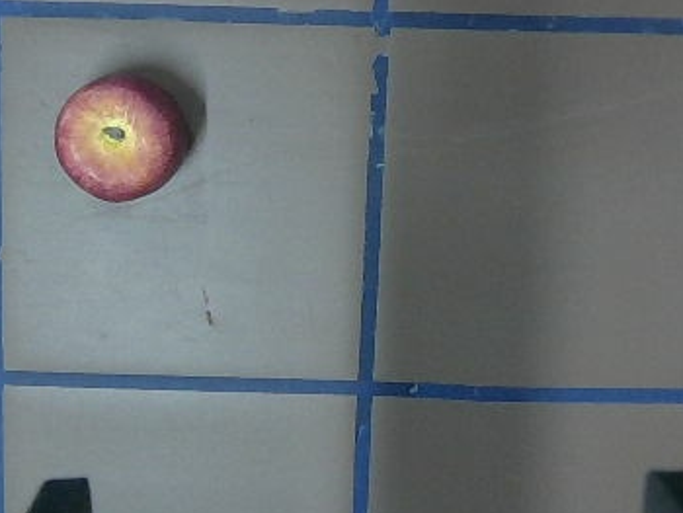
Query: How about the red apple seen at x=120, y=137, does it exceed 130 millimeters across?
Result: No.
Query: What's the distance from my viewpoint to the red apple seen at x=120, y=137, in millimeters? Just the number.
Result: 501
